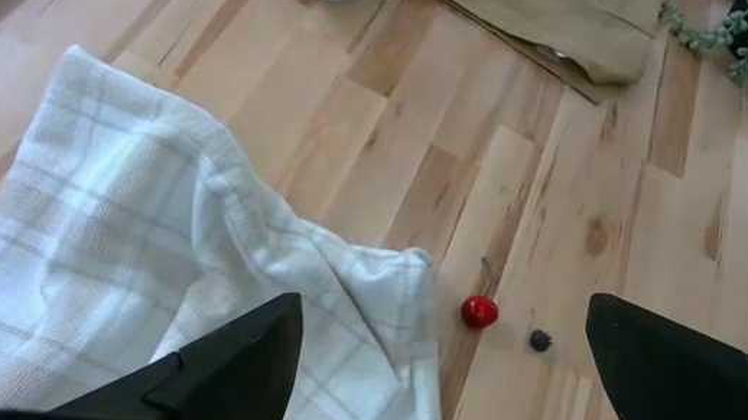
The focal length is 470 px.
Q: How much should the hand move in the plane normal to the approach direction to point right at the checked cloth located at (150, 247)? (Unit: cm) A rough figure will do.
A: 15 left and 3 down
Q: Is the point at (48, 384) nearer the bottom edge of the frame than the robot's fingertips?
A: yes
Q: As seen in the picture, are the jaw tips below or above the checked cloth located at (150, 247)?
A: below
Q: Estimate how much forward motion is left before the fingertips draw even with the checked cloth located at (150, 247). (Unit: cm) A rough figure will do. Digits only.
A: 13
